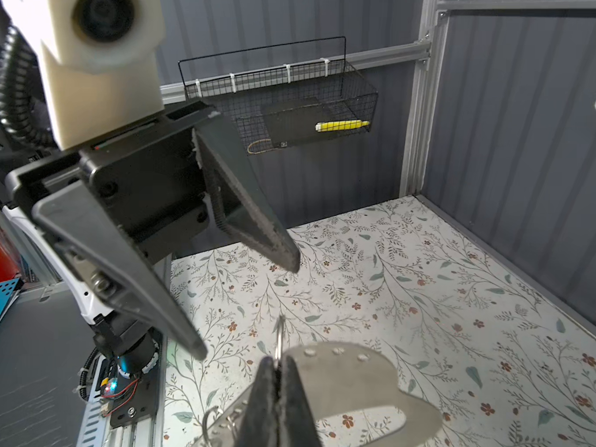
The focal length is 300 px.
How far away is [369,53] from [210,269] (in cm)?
61.0

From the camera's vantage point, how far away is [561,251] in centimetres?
58.7

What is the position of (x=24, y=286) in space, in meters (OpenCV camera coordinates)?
(-0.686, 0.146, 0.709)

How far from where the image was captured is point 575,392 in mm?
468

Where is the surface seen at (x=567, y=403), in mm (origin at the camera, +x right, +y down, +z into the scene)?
(381, 236, 458)

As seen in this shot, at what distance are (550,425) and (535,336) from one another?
13.7 cm

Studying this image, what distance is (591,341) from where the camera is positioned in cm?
52.3

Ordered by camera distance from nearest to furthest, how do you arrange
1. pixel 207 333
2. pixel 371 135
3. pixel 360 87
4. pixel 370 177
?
1. pixel 207 333
2. pixel 360 87
3. pixel 371 135
4. pixel 370 177

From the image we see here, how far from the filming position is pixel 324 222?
32.69 inches

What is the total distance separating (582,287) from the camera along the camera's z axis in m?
0.571

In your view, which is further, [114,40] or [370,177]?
[370,177]

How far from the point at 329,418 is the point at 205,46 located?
662 mm

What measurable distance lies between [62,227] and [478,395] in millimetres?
562

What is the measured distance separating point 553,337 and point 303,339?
0.419 metres

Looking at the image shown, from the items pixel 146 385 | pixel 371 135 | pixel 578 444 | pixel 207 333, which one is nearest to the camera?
pixel 578 444

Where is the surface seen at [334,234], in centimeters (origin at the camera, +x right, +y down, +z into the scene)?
(9.2, 2.5, 78.6)

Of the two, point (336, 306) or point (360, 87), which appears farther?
point (360, 87)

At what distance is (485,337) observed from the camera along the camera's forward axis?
0.542 meters

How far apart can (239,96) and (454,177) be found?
577 mm

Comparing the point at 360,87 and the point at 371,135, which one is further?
the point at 371,135

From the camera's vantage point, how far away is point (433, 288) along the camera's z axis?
2.064 ft

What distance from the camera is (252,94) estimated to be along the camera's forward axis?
65.3 centimetres

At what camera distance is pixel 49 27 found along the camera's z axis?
0.082 meters
